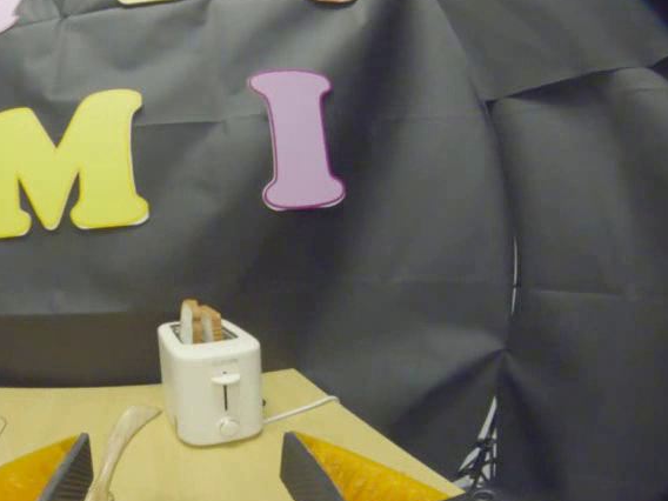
Tell me the distance between the camera and the white toaster at (208, 383). Answer in a sentence.
The white toaster at (208, 383) appears at a camera distance of 44.9 centimetres.
If I'm looking through this camera, how far away is the spot at pixel (132, 115)? Answer in a sentence.
The distance from the camera to the spot at pixel (132, 115) comes out to 62.3 centimetres.
What's the depth to the spot at pixel (151, 459)? Answer in a sentence.
The z-distance from the camera to the spot at pixel (151, 459) is 38.9 centimetres.
Say the depth of the spot at pixel (131, 486). Answer in a sentence.
From the lens, the spot at pixel (131, 486) is about 32.1 centimetres away.
Say the depth of the spot at pixel (446, 285). Answer in a sentence.
Looking through the camera, the spot at pixel (446, 285) is about 75.8 centimetres away.
What is the depth value of the spot at pixel (153, 287)? Answer in a sentence.
The camera sees the spot at pixel (153, 287) at a depth of 62.8 centimetres.
How far away does the spot at pixel (429, 68) sit from the point where this was shot? Answer in a sentence.
The spot at pixel (429, 68) is at a depth of 75.4 centimetres.
